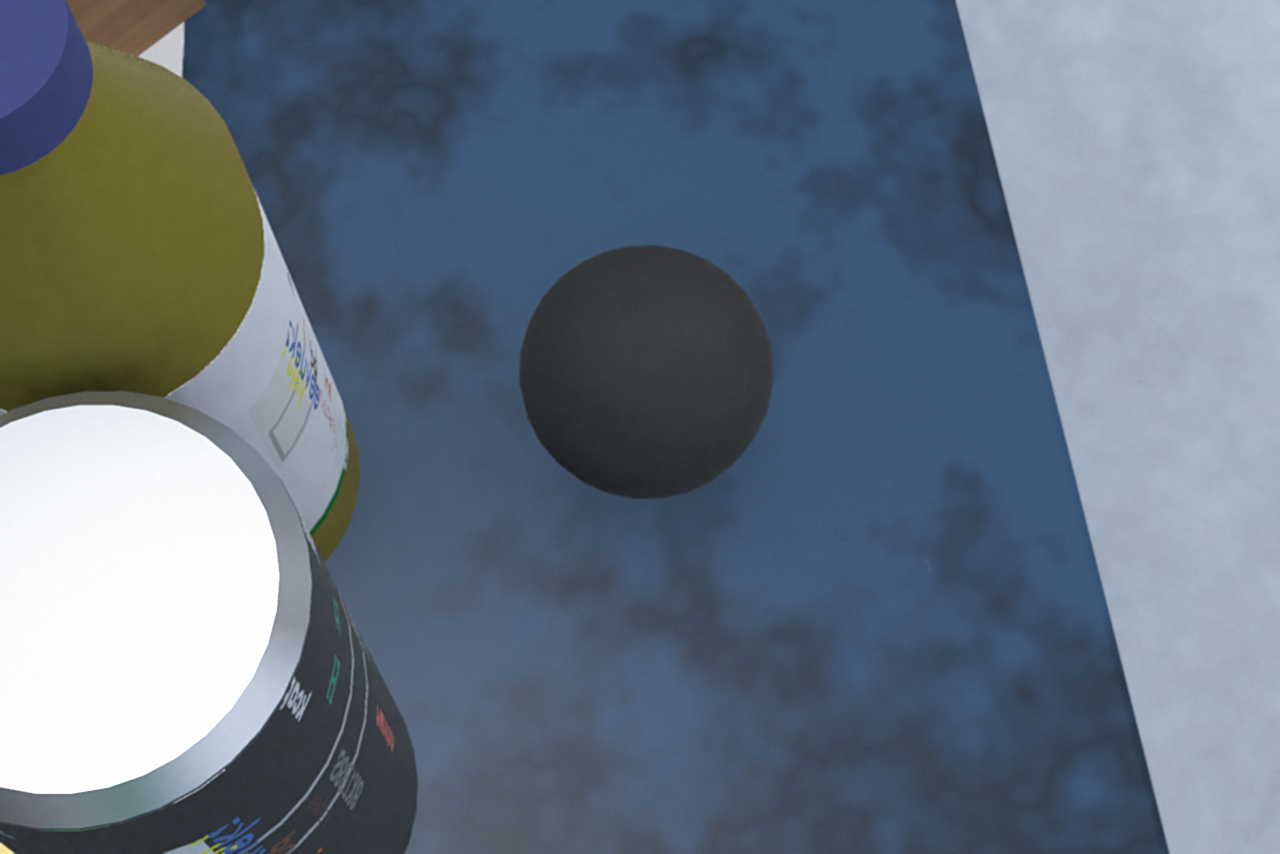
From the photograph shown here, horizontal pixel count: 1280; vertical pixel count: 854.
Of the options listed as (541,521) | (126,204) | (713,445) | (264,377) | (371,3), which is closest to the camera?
(126,204)

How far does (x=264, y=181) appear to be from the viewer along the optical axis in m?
0.506

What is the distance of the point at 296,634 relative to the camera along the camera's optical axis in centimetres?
34.1

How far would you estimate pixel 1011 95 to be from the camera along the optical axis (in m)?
1.297

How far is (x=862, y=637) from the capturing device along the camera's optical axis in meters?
0.461

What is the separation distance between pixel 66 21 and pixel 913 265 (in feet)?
0.697

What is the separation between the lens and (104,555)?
0.344 meters

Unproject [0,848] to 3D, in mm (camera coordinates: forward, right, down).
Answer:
(451, -120, 79)

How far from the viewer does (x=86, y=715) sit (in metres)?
0.335

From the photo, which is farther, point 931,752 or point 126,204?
point 931,752

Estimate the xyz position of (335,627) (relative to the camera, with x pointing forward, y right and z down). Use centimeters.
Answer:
(36.4, -4.6, 3.0)

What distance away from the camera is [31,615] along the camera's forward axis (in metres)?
0.341

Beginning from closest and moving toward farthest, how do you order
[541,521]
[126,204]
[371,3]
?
[126,204], [541,521], [371,3]

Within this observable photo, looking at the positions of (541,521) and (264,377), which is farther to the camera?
(541,521)

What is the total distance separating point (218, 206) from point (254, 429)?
0.176 ft

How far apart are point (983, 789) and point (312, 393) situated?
0.144m

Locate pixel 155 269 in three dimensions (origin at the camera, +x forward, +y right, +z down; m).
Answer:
(0.358, -0.072, -0.023)

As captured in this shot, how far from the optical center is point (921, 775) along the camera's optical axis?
0.450m

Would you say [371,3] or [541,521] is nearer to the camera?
[541,521]

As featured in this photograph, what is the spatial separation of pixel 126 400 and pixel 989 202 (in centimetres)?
20.8

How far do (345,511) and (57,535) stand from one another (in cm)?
12.6

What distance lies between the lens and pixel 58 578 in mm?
343

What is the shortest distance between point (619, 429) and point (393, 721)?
66mm
